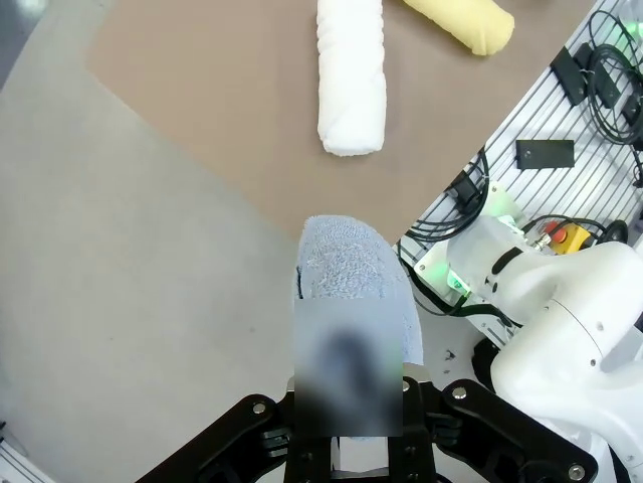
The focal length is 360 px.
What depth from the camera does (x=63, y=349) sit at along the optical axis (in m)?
1.626

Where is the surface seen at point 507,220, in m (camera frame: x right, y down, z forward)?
(0.370, -0.049, 0.650)

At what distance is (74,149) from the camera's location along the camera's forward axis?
132.2cm

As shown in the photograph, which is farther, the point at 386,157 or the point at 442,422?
the point at 386,157

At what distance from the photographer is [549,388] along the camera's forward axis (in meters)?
0.341

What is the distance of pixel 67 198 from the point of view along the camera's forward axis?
1386mm

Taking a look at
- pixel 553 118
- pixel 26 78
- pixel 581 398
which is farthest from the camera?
pixel 26 78

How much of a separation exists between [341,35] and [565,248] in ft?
1.969

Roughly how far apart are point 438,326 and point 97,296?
1599 mm

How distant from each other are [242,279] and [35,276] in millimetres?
1170

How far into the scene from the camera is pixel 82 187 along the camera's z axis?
137.3 centimetres

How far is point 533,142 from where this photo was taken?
0.621m

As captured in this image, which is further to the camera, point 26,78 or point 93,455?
point 93,455

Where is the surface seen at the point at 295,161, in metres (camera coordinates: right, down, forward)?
(-0.033, -0.120, 0.508)

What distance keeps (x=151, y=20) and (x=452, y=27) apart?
43.8cm

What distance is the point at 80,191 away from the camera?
54.24 inches

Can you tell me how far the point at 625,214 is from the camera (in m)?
0.674

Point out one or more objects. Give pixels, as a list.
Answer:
- periwinkle-blue towel [347,283]
